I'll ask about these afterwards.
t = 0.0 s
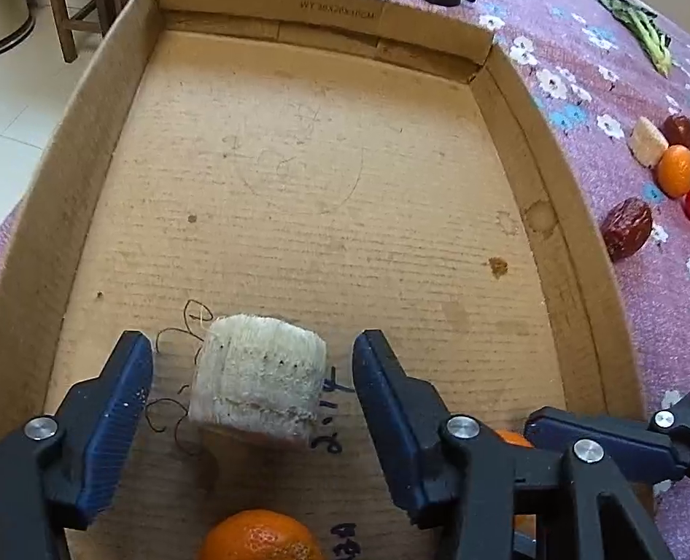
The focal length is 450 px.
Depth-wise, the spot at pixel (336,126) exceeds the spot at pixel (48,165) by 9.1 cm.
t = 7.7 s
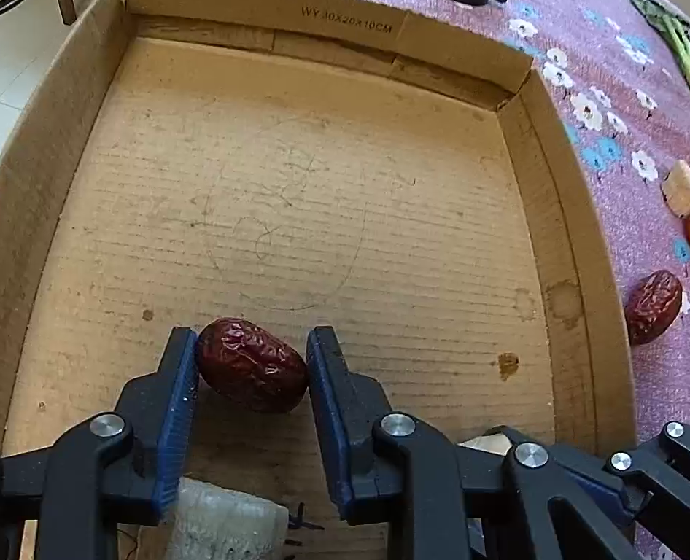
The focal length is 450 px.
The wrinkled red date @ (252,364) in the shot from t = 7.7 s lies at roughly 10.8 cm from the camera.
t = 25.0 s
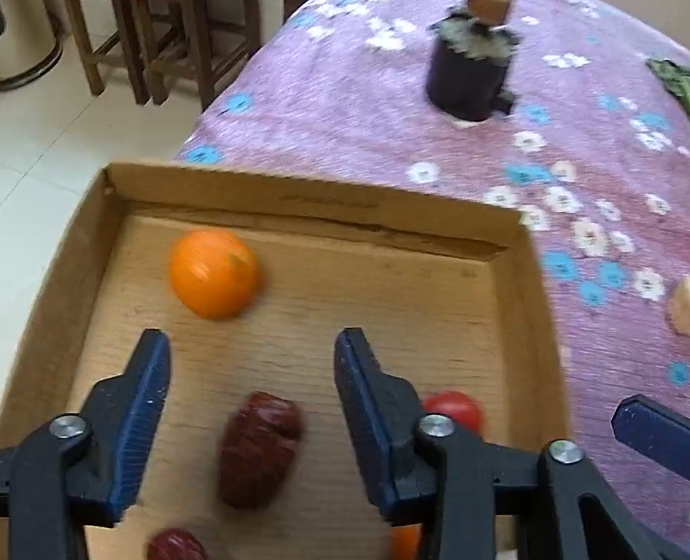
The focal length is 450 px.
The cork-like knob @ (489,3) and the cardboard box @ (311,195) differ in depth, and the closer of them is the cardboard box.
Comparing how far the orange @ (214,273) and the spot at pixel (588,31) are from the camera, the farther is the spot at pixel (588,31).
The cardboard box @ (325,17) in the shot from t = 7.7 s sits 17.4 cm from the camera.
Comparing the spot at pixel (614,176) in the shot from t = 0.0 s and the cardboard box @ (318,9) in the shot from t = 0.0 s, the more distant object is the spot at pixel (614,176) in the shot from t = 0.0 s.
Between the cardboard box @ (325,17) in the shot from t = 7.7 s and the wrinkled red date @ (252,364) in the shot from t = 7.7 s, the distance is 15.2 cm.
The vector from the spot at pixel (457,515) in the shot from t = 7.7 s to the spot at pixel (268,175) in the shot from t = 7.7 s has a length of 13.2 cm.
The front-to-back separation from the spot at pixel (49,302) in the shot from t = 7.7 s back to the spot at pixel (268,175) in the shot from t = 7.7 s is 4.2 cm.
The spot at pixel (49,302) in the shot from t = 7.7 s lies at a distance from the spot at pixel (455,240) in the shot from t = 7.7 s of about 15.0 cm.
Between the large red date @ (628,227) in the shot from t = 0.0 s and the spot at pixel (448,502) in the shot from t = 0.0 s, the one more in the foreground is the spot at pixel (448,502) in the shot from t = 0.0 s.
